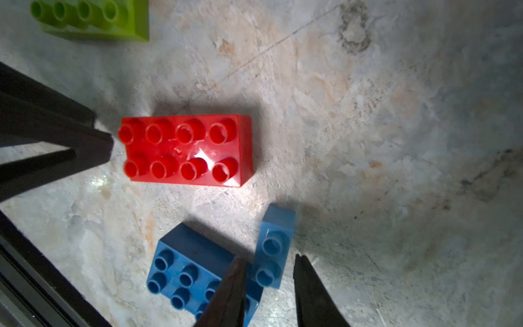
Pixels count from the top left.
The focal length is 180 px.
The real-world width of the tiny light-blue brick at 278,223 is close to 1.6 centimeters.
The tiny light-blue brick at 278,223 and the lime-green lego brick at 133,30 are 11.7 centimeters apart.
